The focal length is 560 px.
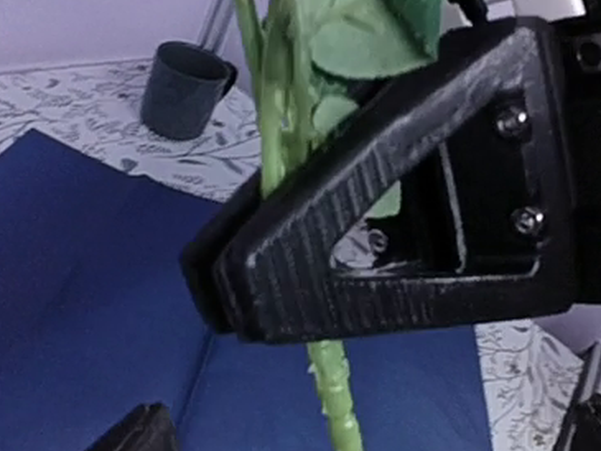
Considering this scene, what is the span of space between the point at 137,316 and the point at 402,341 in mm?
251

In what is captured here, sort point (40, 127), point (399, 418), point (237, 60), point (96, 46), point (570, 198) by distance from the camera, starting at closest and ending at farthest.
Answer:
point (570, 198), point (399, 418), point (40, 127), point (96, 46), point (237, 60)

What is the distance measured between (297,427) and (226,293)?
36.0 centimetres

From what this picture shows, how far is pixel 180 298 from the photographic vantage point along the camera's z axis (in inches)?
18.24

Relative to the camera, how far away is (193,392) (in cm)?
39.7

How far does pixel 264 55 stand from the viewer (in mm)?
86

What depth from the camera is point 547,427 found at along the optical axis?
504mm

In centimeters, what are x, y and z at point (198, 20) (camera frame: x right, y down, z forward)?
(-16.6, -31.7, 83.4)

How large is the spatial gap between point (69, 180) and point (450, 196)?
0.471 metres

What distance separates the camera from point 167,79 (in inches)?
23.38

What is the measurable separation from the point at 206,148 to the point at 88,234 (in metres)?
0.221

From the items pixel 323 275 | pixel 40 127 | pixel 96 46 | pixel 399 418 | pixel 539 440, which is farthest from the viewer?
pixel 96 46

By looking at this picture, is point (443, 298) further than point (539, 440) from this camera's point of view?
No

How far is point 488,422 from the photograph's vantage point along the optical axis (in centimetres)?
48.6

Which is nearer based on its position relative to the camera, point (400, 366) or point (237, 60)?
point (400, 366)

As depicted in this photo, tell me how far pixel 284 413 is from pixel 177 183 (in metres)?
0.274

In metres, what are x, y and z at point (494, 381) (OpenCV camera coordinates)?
(0.192, 0.162, 0.534)

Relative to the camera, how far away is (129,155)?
580mm

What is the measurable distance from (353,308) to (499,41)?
57mm

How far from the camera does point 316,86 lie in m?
0.091

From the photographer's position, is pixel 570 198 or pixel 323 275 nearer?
pixel 323 275

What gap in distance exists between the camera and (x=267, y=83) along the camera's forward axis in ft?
0.284

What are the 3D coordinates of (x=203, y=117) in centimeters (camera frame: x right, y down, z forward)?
(-11.3, -12.2, 63.5)
